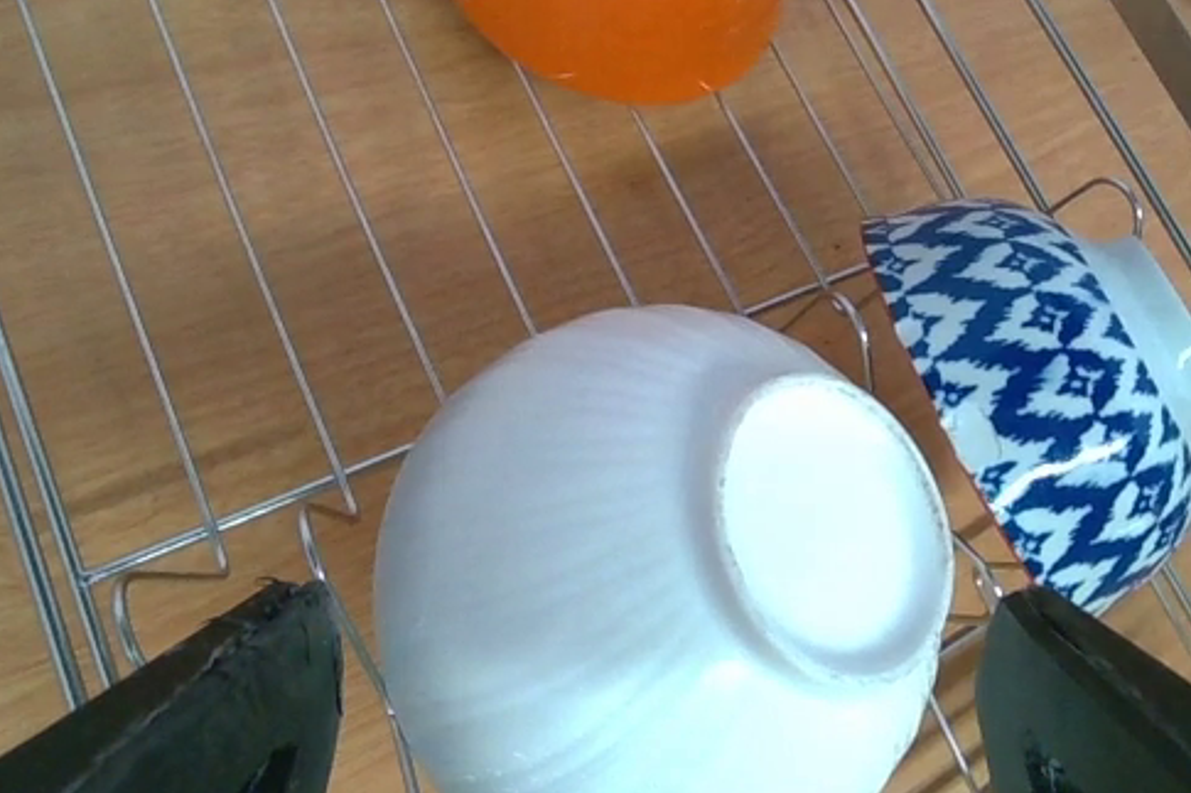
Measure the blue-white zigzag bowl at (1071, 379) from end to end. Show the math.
Actual span ≈ 9.1 cm
Endpoints: (970, 202), (1167, 553)
Apparent span = √((1167 − 970)² + (553 − 202)²) = 403 px
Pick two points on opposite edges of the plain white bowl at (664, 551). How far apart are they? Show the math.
Actual span ≈ 10.3 cm
Endpoints: (376, 600), (949, 600)
Apparent span = 949 − 376 = 573 px
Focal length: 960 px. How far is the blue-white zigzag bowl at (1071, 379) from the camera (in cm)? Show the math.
Distance = focal length × actual span / apparent span = 960 × 9.1 / 403 = 21.7 cm
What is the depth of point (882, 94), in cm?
36.3
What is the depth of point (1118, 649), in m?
0.075
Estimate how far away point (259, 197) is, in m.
0.272
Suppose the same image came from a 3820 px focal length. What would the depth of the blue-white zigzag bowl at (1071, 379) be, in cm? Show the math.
Distance = focal length × actual span / apparent span = 3820 × 9.1 / 403 = 86.3 cm
